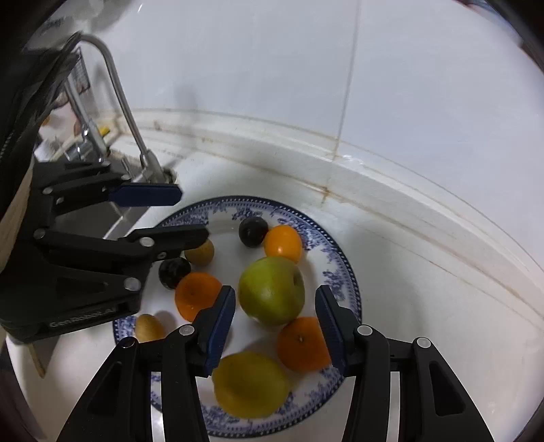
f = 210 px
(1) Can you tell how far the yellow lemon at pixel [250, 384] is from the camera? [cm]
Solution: 9.6cm
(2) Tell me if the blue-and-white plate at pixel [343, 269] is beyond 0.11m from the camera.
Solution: yes
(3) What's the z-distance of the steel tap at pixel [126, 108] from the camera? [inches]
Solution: 6.5in
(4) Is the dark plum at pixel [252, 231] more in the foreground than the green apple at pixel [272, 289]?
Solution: no
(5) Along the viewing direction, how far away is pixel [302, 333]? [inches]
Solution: 4.9in
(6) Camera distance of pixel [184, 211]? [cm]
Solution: 20.7cm
